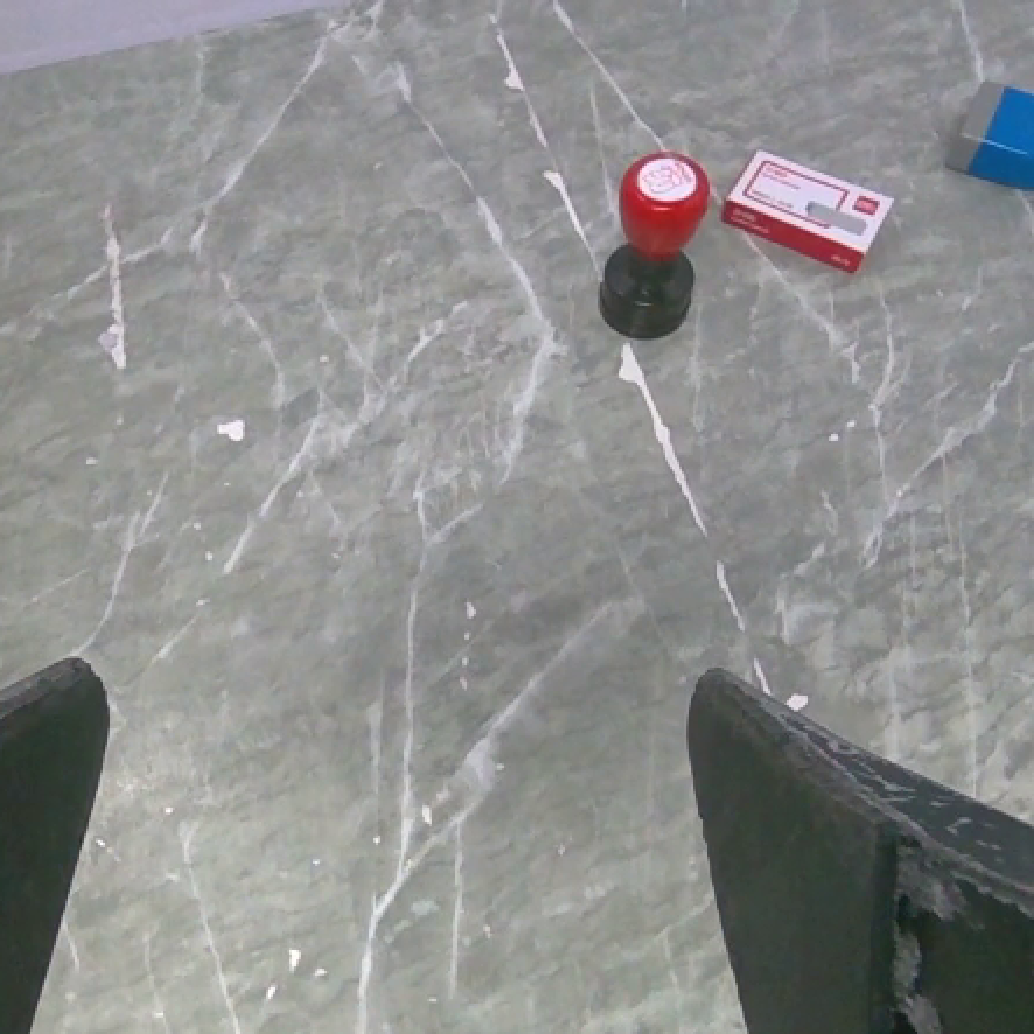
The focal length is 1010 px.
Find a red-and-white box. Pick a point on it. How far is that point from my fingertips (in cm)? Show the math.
Where the fingertips would meet: at (392, 685), depth ≈ 14.9 cm
Red-and-white box: at (804, 208), depth ≈ 46.4 cm
Forward = object depth − fingertip depth = 46.4 − 14.9 = 31.5 cm
Right of the fingertips ≈ 17.7 cm
Down from the fingertips ≈ -18.3 cm
Total distance = √(forward² + right² + down²) = √(31.5² + 17.7² + (-18.3)²) = 40.5 cm
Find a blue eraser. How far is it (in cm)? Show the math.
Position in the image: (1016, 141)
Edges: (1002, 183), (1032, 94)
Size in pixels = √((1032 − 1002)² + (183 − 94)²) = 94 px
Physical size ≈ 4.5 cm
Distance = focal length × physical size / size in pixels = 1010 × 4.5 / 94 = 48.4 cm
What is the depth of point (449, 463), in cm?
43.1
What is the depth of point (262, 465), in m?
0.44
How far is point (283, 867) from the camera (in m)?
0.36
